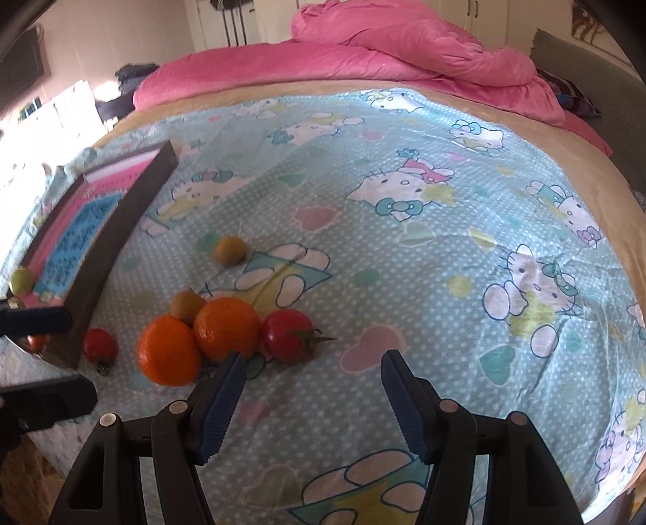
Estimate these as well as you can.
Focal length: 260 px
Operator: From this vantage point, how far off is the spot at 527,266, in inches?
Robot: 6.9 inches
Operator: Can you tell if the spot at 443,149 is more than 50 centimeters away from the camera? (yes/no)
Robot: No
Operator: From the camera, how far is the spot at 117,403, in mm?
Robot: 117 millimeters
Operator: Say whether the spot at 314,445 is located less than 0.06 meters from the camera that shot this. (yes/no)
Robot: No
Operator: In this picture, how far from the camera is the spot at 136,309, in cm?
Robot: 16.5 centimeters
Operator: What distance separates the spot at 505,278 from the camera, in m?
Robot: 0.165 meters
